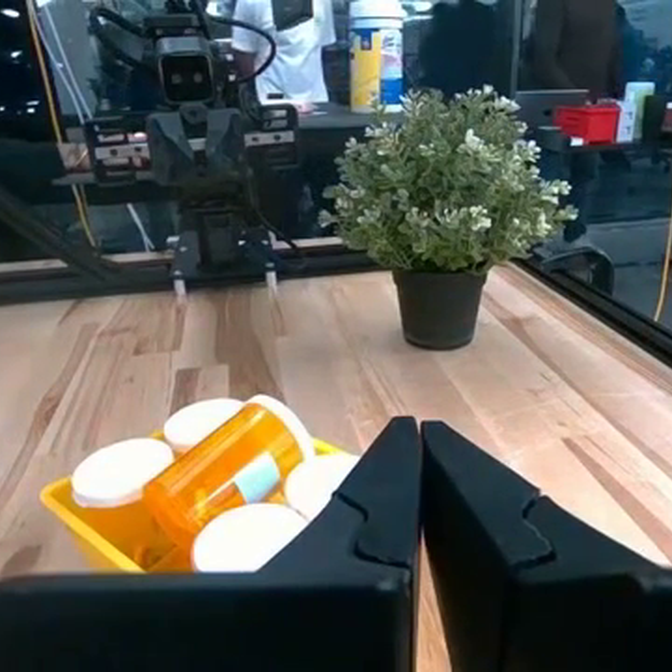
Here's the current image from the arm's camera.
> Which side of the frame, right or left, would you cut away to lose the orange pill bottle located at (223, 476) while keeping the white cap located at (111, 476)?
right
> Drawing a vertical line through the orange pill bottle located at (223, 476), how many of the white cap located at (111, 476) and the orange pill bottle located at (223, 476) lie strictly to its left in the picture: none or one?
one
